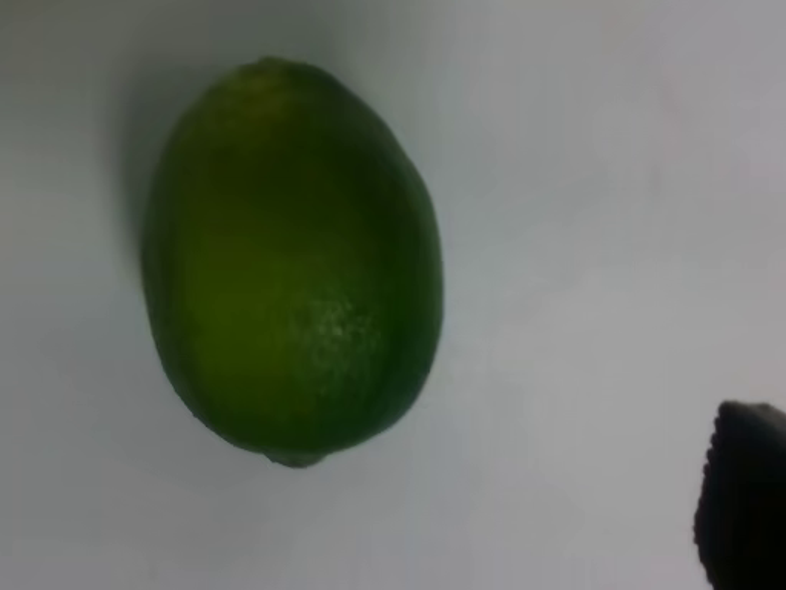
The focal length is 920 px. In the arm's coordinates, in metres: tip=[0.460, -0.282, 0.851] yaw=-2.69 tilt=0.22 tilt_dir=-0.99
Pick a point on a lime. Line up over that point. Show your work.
Lime: pixel (293, 260)
Going straight down, the gripper lands at: (335, 366)
Offset right in the image ≈ -0.008 m
Offset up in the image ≈ 0.020 m
Image right, in the arm's axes = (cos(yaw), sin(yaw)) = (cos(-2.69), sin(-2.69)) = (-0.900, -0.436)
Image up, in the arm's axes = (-sin(yaw), cos(yaw)) = (0.436, -0.900)
Move = offset right · image right + offset up · image up = -0.008 · (-0.900, -0.436) + 0.020 · (0.436, -0.900) = (0.016, -0.015) m
New position = tip + move = (0.460, -0.282) + (0.016, -0.015) = (0.476, -0.297) m
Distance to move = √(0.016² + (-0.015)²) = 0.022 m
Already lined up (within 0.02 m)? 0.022 ≥ 0.02, so no
